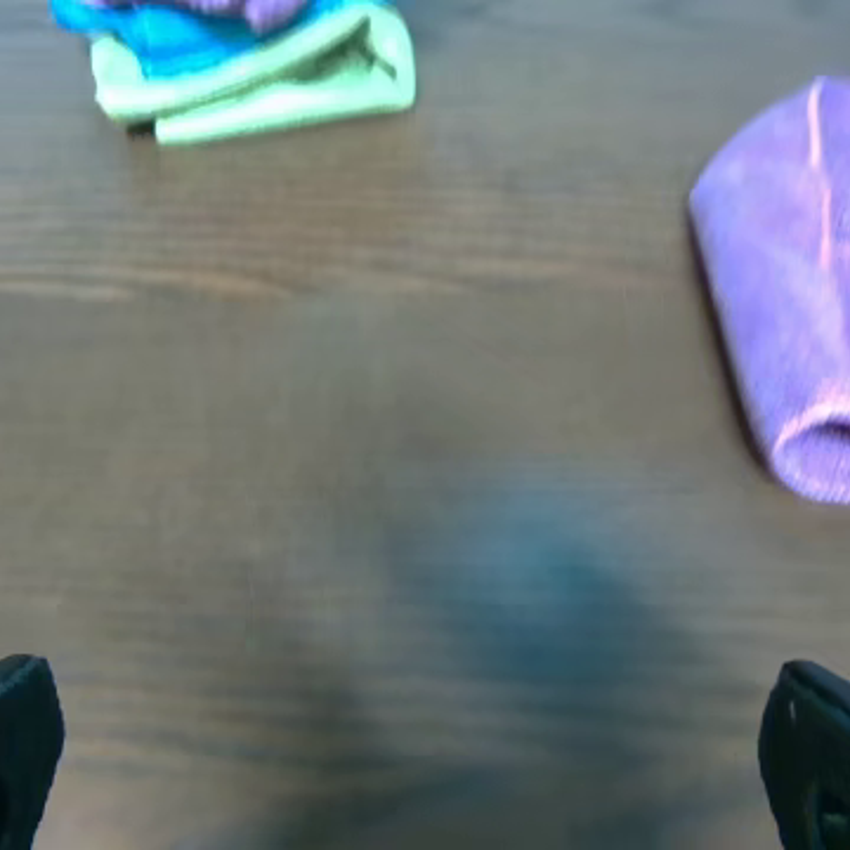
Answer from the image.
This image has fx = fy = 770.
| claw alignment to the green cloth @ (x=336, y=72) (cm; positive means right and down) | [-3.3, -6.3] |
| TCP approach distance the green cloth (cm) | 35.0 |
